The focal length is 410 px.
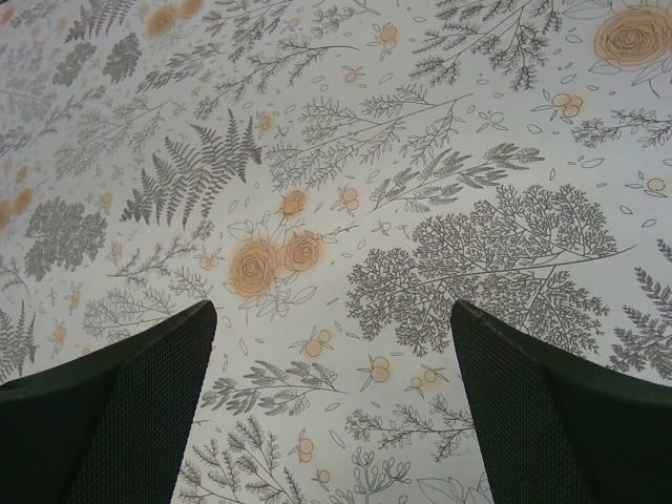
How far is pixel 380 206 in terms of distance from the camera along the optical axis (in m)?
0.28

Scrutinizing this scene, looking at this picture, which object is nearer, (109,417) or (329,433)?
(109,417)

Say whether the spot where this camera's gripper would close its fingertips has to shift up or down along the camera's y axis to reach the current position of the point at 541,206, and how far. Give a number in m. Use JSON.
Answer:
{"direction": "up", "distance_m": 0.048}

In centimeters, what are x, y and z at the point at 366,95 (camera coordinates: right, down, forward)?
(2.2, -11.9, 30.2)

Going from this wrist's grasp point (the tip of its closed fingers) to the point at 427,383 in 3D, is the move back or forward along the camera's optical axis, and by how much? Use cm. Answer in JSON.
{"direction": "forward", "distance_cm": 8.6}

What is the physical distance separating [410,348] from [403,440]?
0.170 feet

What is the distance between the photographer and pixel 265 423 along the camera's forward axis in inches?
10.62

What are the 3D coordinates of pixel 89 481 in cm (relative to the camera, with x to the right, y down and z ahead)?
(-4.5, 4.1, 7.5)

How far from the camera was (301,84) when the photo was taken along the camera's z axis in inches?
13.01

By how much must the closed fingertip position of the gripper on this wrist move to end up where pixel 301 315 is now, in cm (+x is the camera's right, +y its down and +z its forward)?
(-2.2, 2.1, 13.0)

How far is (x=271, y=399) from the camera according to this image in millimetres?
273

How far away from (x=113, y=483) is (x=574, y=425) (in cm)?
8.9

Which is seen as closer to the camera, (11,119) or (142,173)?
(142,173)

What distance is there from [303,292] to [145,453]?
0.622 feet

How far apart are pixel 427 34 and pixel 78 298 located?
372mm

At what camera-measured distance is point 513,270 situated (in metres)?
0.23

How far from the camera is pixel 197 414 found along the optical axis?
0.961 feet

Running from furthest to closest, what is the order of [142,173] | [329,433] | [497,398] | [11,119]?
[11,119]
[142,173]
[329,433]
[497,398]

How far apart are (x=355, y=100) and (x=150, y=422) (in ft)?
0.87

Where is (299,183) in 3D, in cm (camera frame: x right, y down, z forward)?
(-2.7, -5.5, 30.7)

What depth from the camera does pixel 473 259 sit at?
24.2cm

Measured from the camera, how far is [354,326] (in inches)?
10.31

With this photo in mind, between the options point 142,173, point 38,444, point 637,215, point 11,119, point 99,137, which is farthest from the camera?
point 11,119

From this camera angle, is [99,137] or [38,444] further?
[99,137]

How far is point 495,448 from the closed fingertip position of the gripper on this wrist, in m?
0.07

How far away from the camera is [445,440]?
0.736 feet

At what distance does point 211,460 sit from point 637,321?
26.9 cm
